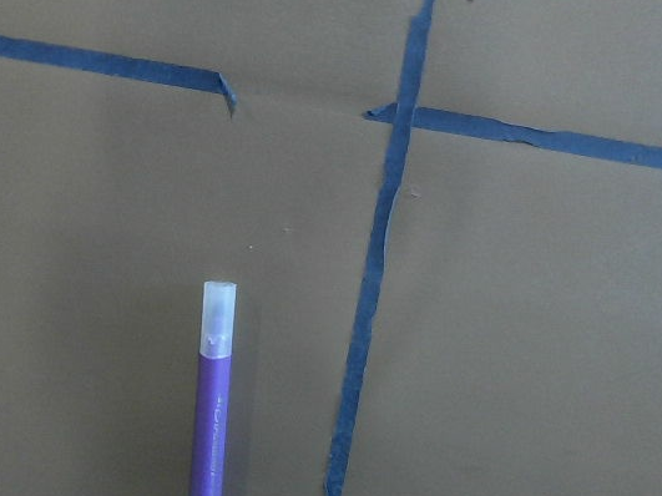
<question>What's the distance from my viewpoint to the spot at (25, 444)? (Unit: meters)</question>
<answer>Approximately 0.295 meters.</answer>
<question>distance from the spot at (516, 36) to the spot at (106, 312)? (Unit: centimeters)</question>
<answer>approx 24.1 centimeters</answer>
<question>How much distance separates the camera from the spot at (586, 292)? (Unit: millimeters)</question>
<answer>The camera is 290 millimeters from the spot at (586, 292).</answer>
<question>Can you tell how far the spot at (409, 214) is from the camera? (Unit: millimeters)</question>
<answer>Maybe 285 millimeters.</answer>
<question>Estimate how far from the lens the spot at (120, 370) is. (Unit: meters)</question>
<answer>Maybe 0.292 meters.</answer>
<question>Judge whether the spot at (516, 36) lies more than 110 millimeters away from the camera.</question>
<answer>yes</answer>
